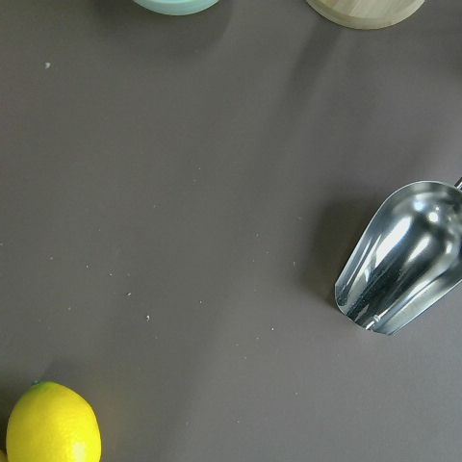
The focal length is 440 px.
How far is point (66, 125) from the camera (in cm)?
41.6
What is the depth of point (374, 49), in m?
0.44
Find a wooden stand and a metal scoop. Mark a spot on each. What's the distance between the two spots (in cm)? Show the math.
Wooden stand: at (379, 16), depth ≈ 43.7 cm
Metal scoop: at (421, 244), depth ≈ 40.5 cm
Difference across the image ≈ 22.5 cm
Depth difference = 43.7 − 40.5 = 3.2 cm
Straight-line distance = √(difference across the image² + depth difference²) = √(22.5² + 3.2²) = 22.7 cm
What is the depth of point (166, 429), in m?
0.40
